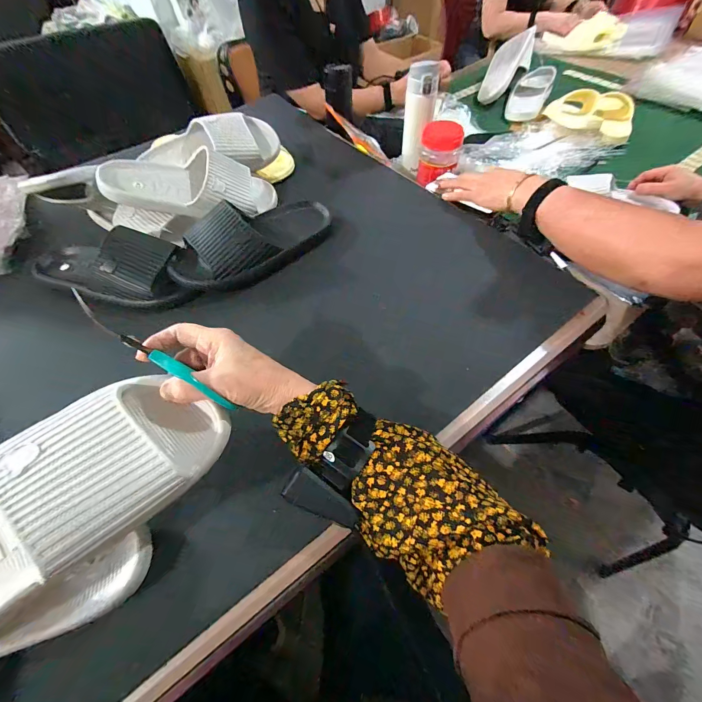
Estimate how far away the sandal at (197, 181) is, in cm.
52.9
